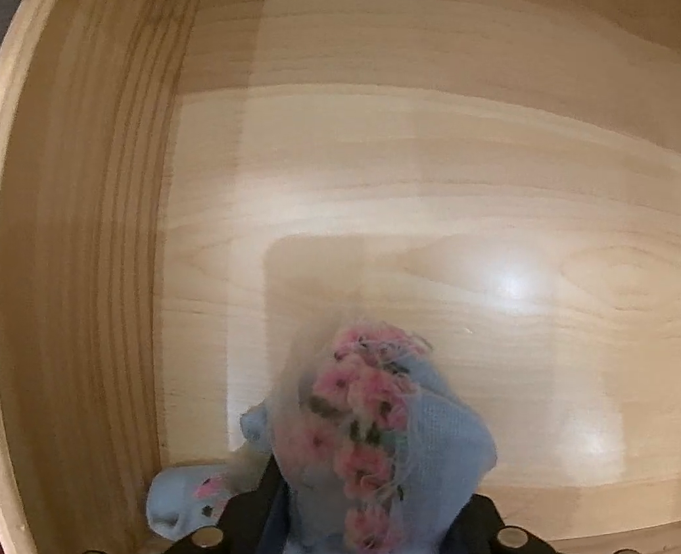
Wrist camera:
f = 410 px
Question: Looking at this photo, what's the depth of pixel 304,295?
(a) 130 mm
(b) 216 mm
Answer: a

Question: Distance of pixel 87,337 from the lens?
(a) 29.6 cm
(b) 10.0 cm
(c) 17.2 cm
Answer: b

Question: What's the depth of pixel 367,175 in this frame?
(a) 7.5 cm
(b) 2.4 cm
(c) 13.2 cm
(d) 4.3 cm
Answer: c

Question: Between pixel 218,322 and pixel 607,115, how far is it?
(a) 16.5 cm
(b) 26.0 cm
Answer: a

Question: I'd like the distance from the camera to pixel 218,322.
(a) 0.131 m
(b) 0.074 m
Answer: a

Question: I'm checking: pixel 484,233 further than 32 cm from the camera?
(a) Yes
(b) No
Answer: b

